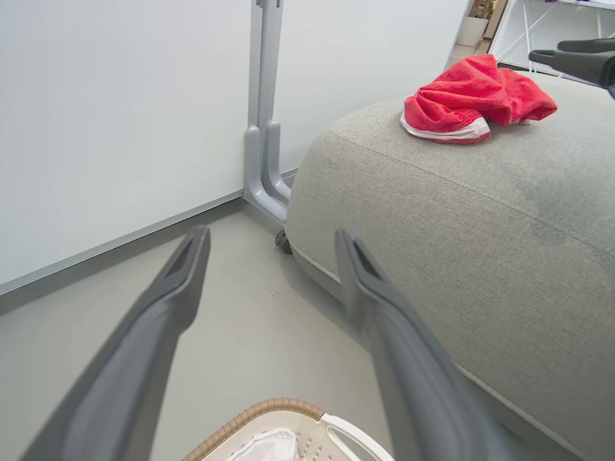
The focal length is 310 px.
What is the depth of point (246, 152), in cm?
71.9
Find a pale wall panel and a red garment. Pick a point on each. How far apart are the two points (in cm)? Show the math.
Pale wall panel: pixel (13, 127), depth ~ 40.6 cm
Red garment: pixel (462, 96), depth ~ 38.0 cm
Difference in the image plane ~ 58.3 cm
Depth difference = 40.6 - 38.0 = 2.6 cm
Straight-line distance = sqrt(difference in the image plane**2 + depth difference**2) = sqrt(58.3**2 + 2.6**2) = 58.4 cm
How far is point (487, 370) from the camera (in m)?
0.37
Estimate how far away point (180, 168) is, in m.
0.62
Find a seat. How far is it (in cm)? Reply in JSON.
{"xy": [494, 224], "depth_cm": 32.9}
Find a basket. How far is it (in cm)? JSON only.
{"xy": [263, 406], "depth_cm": 31.4}
